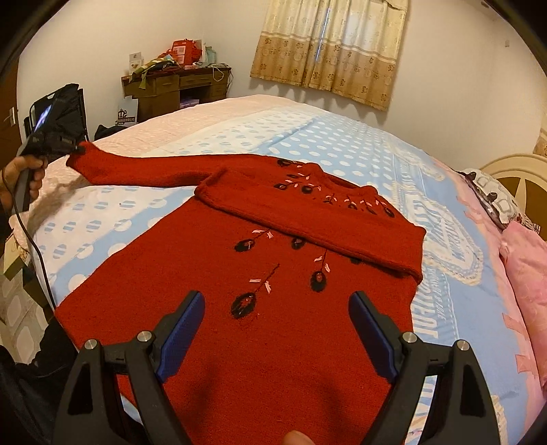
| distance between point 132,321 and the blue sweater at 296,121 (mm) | Not in the image |
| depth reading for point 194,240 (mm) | 250 |
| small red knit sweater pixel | 260,274 |
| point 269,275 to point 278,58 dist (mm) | 2403 |
